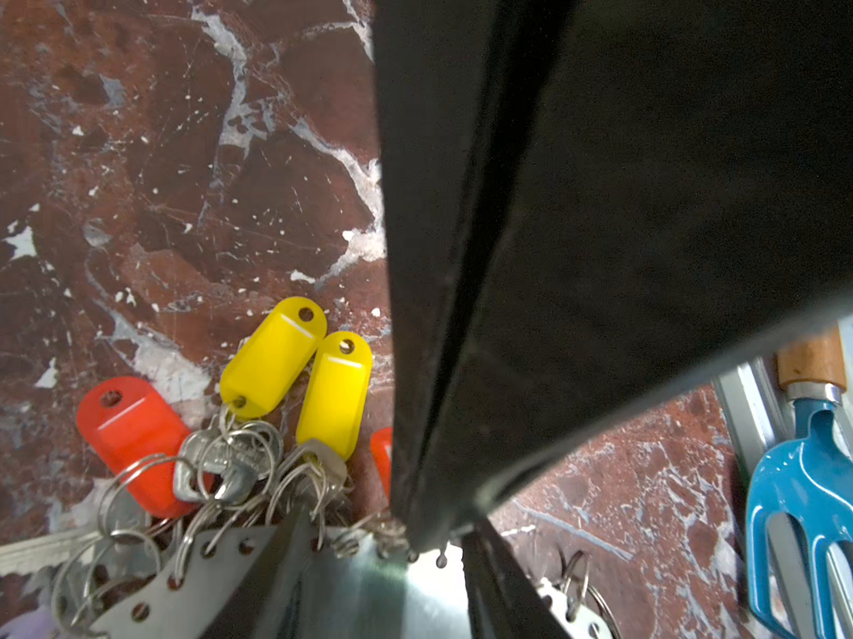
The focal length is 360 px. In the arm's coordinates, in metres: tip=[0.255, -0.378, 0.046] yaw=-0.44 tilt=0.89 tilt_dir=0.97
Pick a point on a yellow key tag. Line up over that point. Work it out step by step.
Yellow key tag: at (257, 378)
Spot straight below the gripper: (370, 519)
Offset right in the image ≈ -0.039 m
Offset up in the image ≈ 0.041 m
Image right, in the arm's axes = (cos(yaw), sin(yaw)) = (cos(-0.44), sin(-0.44)) = (0.905, -0.426)
Image up, in the arm's axes = (-sin(yaw), cos(yaw)) = (0.426, 0.905)
Move = offset right × image right + offset up × image up = -0.039 × (0.905, -0.426) + 0.041 × (0.426, 0.905) = (-0.018, 0.054) m
Target = tip + move = (0.255, -0.378) + (-0.018, 0.054) = (0.237, -0.324) m
Distance to move = √((-0.018)² + 0.054²) = 0.057 m
Lined up to begin with (within 0.02 m)? 0.057 ≥ 0.02, so no
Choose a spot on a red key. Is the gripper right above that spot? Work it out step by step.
Red key: at (129, 424)
Spot straight below the gripper: (370, 519)
Offset right in the image ≈ -0.076 m
Offset up in the image ≈ 0.025 m
Image right, in the arm's axes = (cos(yaw), sin(yaw)) = (cos(-0.44), sin(-0.44)) = (0.905, -0.426)
Image up, in the arm's axes = (-sin(yaw), cos(yaw)) = (0.426, 0.905)
Move = offset right × image right + offset up × image up = -0.076 × (0.905, -0.426) + 0.025 × (0.426, 0.905) = (-0.058, 0.055) m
Target = tip + move = (0.255, -0.378) + (-0.058, 0.055) = (0.197, -0.323) m
Distance to move = √((-0.058)² + 0.055²) = 0.080 m
Lined up (within 0.02 m)? 0.080 ≥ 0.02, so no
